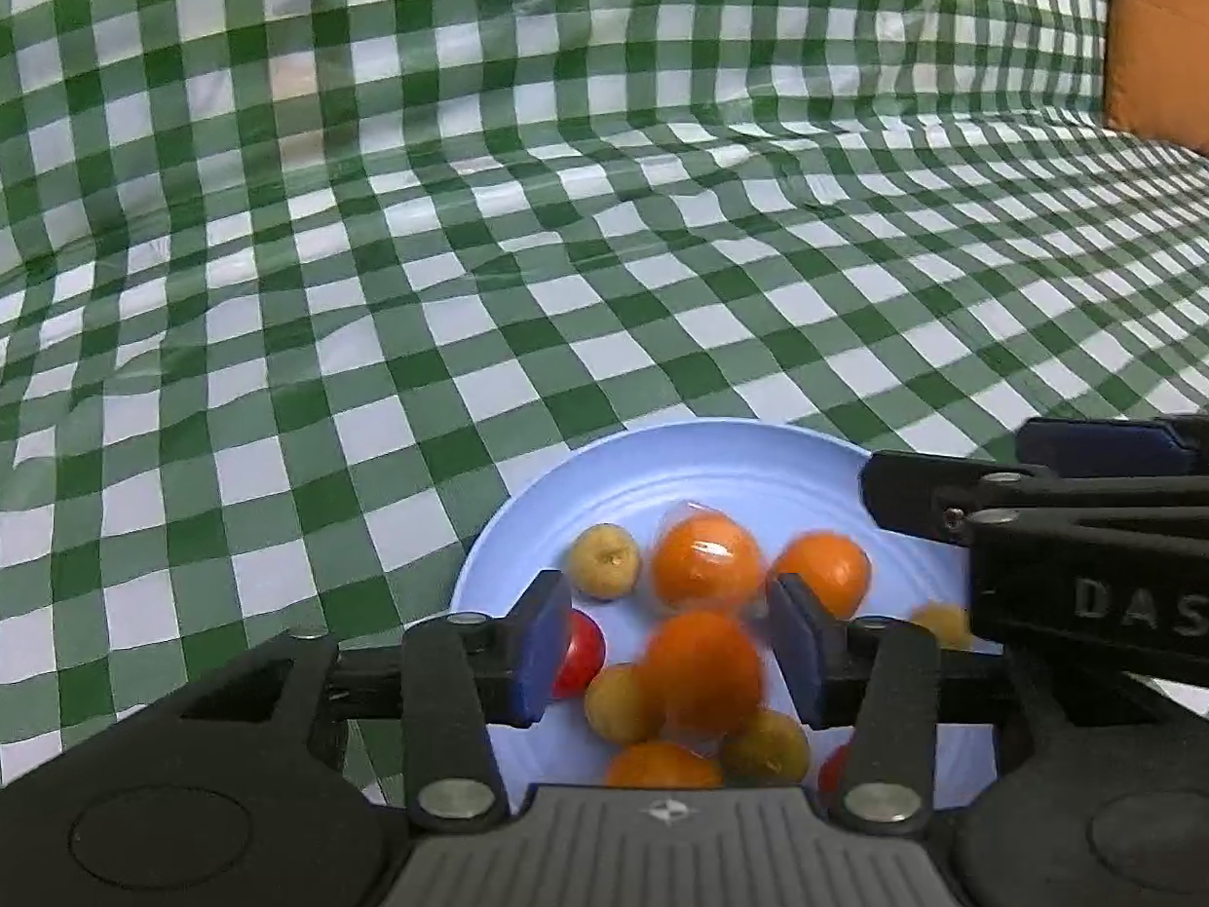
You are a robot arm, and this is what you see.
Query: Would nudging the camera leftward bring the green checked cloth seen at 377,137 closer to the middle of the view?
Options: no | yes
Result: yes
Query: Ignoring the half of the frame that the part of the green checked cloth seen at 377,137 is in, which half remains to look at, left or right?
Options: right | left
Result: right
